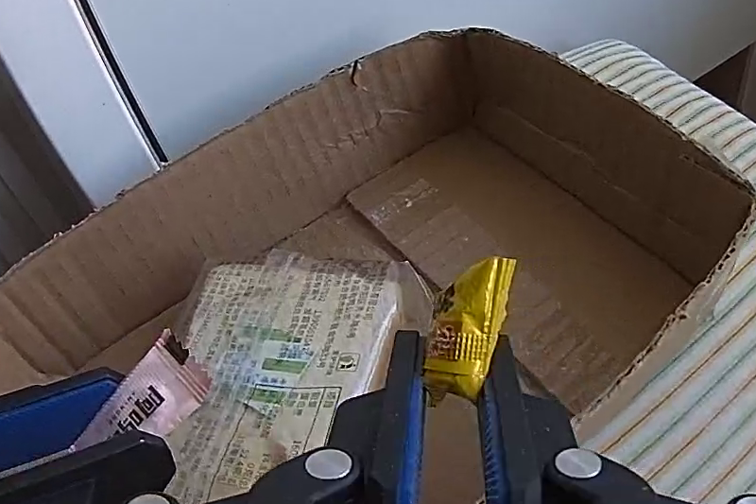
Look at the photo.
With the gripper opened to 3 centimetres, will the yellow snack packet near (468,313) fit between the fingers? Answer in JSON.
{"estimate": true}
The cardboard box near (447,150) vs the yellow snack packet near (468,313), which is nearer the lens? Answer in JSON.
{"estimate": "yellow snack packet"}
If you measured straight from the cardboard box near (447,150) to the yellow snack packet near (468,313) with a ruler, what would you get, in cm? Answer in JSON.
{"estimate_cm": 17.7}
